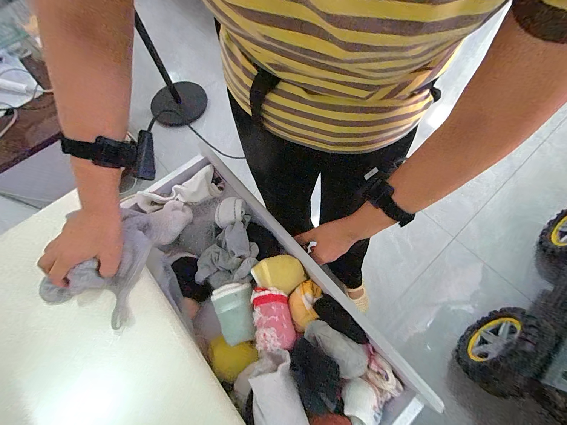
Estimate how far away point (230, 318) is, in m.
0.39
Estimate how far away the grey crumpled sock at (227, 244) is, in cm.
45.7
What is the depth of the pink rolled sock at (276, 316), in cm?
39.4
